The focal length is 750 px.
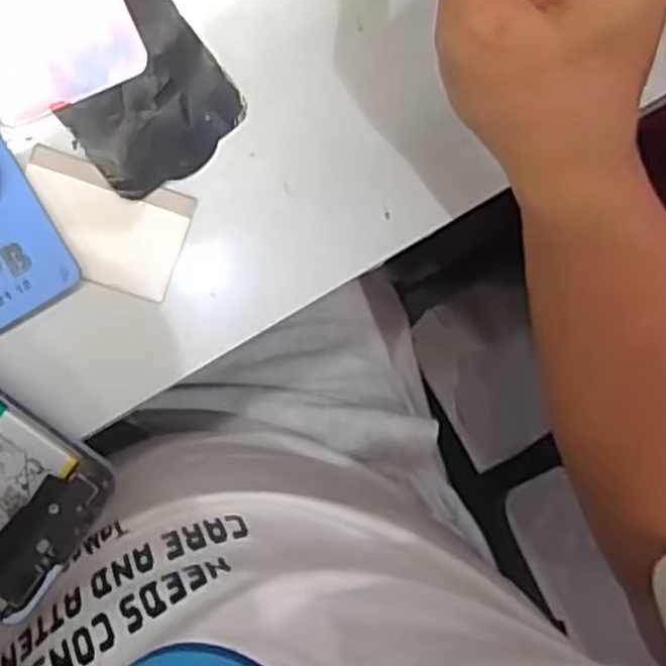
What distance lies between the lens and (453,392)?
122.0 cm

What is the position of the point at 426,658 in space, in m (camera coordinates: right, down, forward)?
(0.028, 0.111, 0.304)

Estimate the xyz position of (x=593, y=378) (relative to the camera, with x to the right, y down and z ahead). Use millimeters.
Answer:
(108, 15, 368)

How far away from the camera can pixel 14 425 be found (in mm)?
302

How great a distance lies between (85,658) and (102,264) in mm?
164

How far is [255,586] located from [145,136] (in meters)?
0.198

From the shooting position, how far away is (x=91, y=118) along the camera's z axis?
0.310m

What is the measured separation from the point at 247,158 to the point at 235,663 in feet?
0.673

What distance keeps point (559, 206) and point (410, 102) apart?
0.311ft

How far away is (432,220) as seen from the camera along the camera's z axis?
0.371 m

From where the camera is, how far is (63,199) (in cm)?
31.1

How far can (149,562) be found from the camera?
0.354m

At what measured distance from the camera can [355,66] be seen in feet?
1.150

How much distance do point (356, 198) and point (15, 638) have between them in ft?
0.845

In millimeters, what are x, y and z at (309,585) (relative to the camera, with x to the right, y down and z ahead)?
(-14, 103, 346)

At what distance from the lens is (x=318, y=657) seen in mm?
317

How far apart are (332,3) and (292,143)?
0.070m

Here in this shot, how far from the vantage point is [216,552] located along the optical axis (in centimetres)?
35.7
